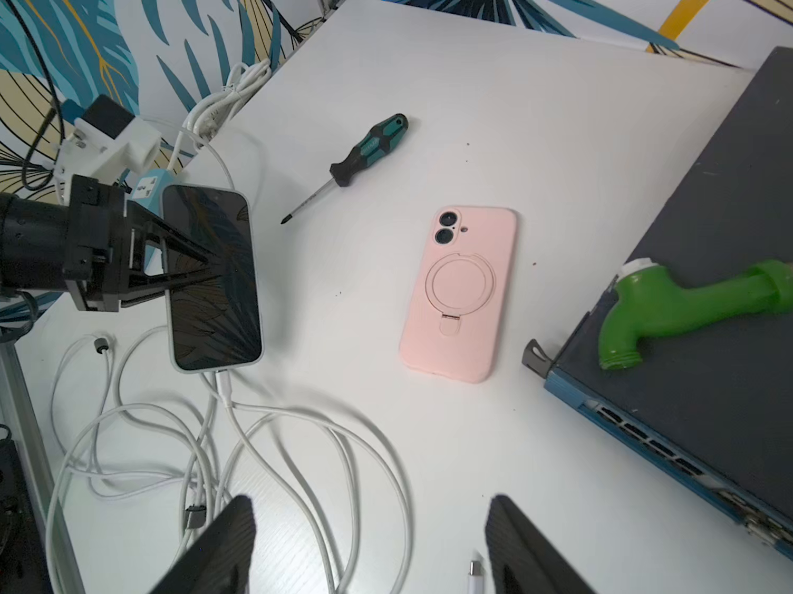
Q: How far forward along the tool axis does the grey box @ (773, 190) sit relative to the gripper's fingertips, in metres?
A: The grey box @ (773, 190): 0.171 metres.
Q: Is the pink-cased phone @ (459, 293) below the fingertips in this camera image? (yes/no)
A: No.
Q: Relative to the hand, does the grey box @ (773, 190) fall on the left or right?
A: The grey box @ (773, 190)? right.
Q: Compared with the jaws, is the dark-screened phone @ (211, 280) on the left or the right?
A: From what I can see, left.
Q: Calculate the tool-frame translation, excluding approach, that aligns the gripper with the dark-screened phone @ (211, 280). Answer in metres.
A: Move 0.141 metres to the left and 0.029 metres down.
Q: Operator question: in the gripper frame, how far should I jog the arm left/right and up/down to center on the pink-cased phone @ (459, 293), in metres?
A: The sideways and vertical offset from the gripper's axis to the pink-cased phone @ (459, 293) is 0.076 metres to the right and 0.036 metres down.
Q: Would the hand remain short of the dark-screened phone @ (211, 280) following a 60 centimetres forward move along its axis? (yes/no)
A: No
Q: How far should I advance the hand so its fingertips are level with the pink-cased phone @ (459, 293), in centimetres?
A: Roughly 21.7 centimetres.
